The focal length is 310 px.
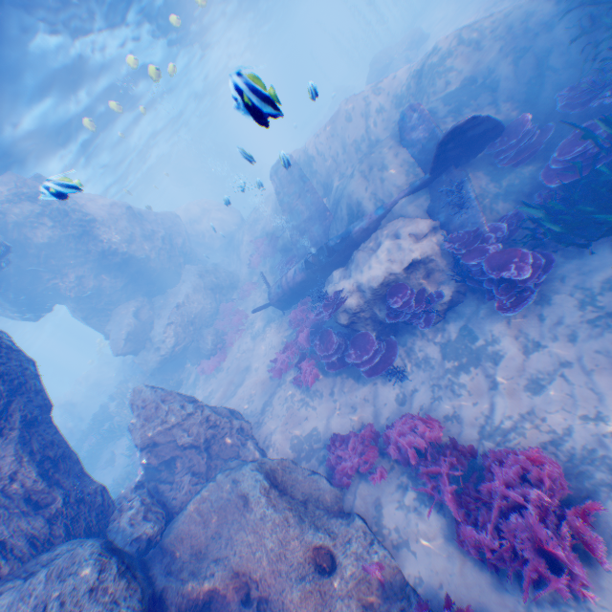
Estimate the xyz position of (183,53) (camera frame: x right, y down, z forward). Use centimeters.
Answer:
(-917, -1888, 2284)

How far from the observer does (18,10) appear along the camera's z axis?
9398 millimetres

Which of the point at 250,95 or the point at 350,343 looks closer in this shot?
the point at 250,95

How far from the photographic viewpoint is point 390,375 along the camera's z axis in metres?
8.94

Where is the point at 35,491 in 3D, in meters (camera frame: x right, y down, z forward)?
(-5.37, 3.69, 6.08)

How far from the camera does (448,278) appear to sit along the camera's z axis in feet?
28.4

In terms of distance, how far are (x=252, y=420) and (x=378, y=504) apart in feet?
19.6

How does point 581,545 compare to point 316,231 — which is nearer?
point 581,545

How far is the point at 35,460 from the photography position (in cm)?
641

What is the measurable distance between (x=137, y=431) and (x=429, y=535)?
816cm

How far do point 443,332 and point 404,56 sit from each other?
24667mm

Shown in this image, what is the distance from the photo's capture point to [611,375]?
5684 mm

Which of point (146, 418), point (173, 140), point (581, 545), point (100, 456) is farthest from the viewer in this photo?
point (173, 140)

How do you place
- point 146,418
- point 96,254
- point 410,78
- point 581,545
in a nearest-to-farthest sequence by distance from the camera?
point 581,545
point 146,418
point 410,78
point 96,254

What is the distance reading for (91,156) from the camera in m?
21.4

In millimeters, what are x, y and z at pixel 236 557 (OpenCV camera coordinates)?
(-1375, 4980, 6070)

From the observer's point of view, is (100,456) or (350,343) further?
(100,456)

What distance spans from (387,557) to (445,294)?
618 cm

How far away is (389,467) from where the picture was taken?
7180 millimetres

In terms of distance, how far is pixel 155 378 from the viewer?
1905cm

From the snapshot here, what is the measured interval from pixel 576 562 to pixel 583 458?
1.77 metres

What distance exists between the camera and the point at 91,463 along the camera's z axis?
1847 centimetres

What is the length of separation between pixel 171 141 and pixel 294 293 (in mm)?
37167
